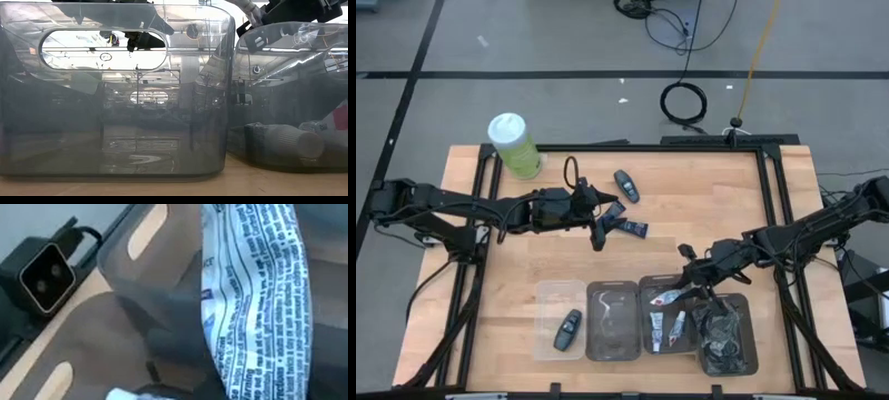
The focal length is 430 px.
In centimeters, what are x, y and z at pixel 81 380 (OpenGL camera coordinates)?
(-5.3, -4.6, -25.3)

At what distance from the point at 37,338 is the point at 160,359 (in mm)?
119

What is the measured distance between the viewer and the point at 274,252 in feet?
0.311

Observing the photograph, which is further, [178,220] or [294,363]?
[178,220]

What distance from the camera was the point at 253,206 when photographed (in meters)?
0.100

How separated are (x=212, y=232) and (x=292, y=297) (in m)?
0.029

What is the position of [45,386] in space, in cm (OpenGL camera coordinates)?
(-6.7, -4.4, -23.2)

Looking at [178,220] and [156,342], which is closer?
[156,342]

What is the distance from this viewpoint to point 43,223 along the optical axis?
207.6 cm

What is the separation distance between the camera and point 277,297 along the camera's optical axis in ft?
0.304

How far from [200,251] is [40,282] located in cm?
13.3

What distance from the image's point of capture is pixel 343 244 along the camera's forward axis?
1.073 ft

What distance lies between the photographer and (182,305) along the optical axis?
0.776 ft

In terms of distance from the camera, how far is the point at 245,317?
9.5cm

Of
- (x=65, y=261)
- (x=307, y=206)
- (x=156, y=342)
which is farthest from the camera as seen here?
(x=65, y=261)

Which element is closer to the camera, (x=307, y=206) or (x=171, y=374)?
(x=171, y=374)

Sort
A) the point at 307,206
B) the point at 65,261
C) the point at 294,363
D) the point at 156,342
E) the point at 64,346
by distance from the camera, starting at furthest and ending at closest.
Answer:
the point at 65,261, the point at 307,206, the point at 156,342, the point at 64,346, the point at 294,363

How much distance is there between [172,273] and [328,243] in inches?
5.02

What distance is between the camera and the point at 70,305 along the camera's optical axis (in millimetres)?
367

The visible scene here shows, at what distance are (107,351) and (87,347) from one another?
1.6 cm

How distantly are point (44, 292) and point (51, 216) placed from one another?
73.47 inches

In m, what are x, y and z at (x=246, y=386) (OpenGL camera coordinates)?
(0.015, -0.018, -0.089)

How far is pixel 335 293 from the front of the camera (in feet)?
1.040
